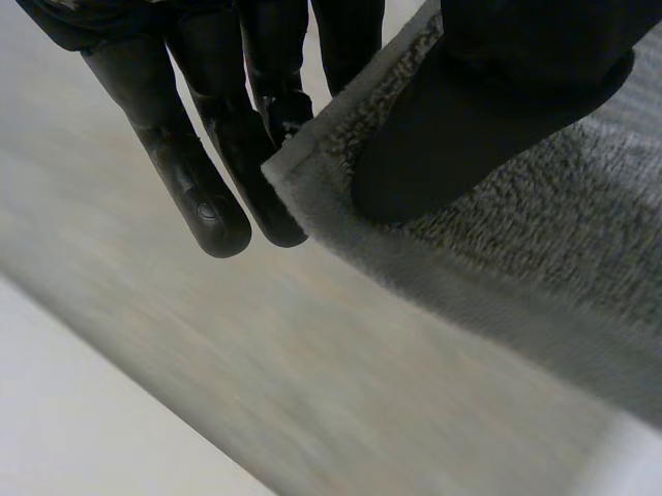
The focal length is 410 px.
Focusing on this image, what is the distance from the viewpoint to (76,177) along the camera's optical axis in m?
0.557

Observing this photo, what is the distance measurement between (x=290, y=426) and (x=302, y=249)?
10.45 inches

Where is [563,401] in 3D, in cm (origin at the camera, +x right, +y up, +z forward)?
(27.4, -17.8, 47.6)

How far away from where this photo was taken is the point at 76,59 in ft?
1.794

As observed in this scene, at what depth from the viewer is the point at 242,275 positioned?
1.937 feet

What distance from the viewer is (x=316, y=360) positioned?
606 mm

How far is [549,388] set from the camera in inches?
19.86

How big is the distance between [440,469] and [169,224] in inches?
20.48

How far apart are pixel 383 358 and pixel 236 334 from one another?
223mm

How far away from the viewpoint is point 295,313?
23.65 inches

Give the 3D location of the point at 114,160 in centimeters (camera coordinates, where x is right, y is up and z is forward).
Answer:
(-30.4, 12.7, 56.3)

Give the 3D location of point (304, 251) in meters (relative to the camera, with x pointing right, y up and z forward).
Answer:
(-0.040, 0.000, 0.599)

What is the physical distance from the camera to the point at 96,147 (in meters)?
0.559

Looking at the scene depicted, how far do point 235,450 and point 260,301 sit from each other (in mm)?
224

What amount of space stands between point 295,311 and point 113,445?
32.1 cm

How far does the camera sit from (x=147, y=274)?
0.575 m

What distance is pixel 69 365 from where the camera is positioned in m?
0.567

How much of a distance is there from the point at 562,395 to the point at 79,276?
65.0cm
